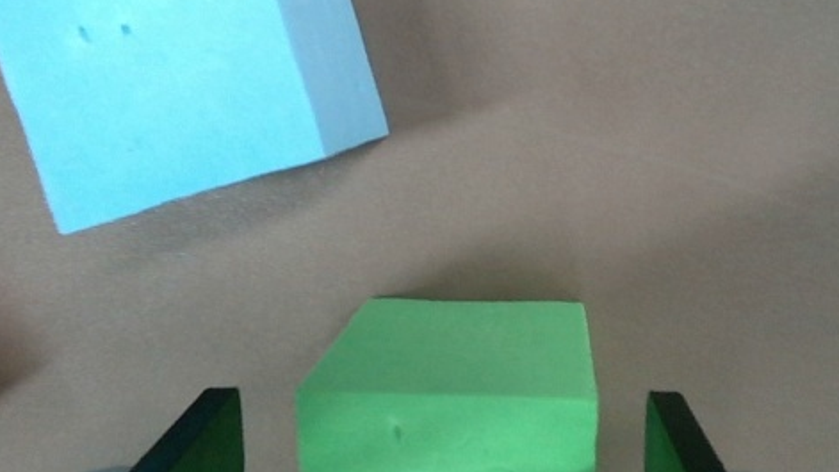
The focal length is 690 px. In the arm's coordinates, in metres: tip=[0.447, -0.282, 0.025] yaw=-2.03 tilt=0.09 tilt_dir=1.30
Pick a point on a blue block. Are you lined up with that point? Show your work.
Blue block: pixel (170, 20)
Where the gripper would land: (443, 430)
Offset right in the picture ≈ -0.046 m
Offset up in the picture ≈ 0.095 m
Picture right, in the arm's axes = (cos(yaw), sin(yaw)) = (cos(-2.03), sin(-2.03)) = (-0.443, -0.896)
Picture up, in the arm's axes = (-sin(yaw), cos(yaw)) = (0.896, -0.443)
Move = offset right · picture right + offset up · picture up = -0.046 · (-0.443, -0.896) + 0.095 · (0.896, -0.443) = (0.105, -0.001) m
Goal = tip + move = (0.447, -0.282) + (0.105, -0.001) = (0.552, -0.283) m
Length of the move = √(0.105² + (-0.001)²) = 0.105 m
Lined up (within 0.02 m)? 0.105 ≥ 0.02, so no
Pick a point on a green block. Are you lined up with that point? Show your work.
Green block: pixel (448, 412)
Where the gripper would land: (443, 430)
Offset right in the picture ≈ 0.005 m
Offset up in the picture ≈ 0.017 m
Picture right, in the arm's axes = (cos(yaw), sin(yaw)) = (cos(-2.03), sin(-2.03)) = (-0.443, -0.896)
Picture up, in the arm's axes = (-sin(yaw), cos(yaw)) = (0.896, -0.443)
Move = offset right · picture right + offset up · picture up = 0.005 · (-0.443, -0.896) + 0.017 · (0.896, -0.443) = (0.013, -0.012) m
Goal = tip + move = (0.447, -0.282) + (0.013, -0.012) = (0.460, -0.294) m
Length of the move = √(0.013² + (-0.012)²) = 0.018 m
Lined up (within 0.02 m)? 0.018 < 0.02, so yes
